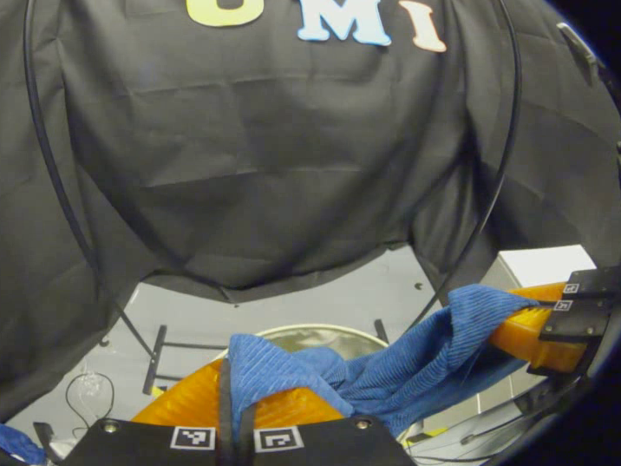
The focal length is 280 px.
Between the surface at (196, 207) and the surface at (1, 204), which is nearer the lens?
Answer:
surface at (1, 204)
Estimate how far from the lens the surface at (260, 39) is. Answer in inches. Round it. Digits only.
Answer:
28
Along the optical axis, what's the offset from the surface at (238, 407) to the surface at (16, 120) (inches)? Round it. Digits only.
Answer:
13
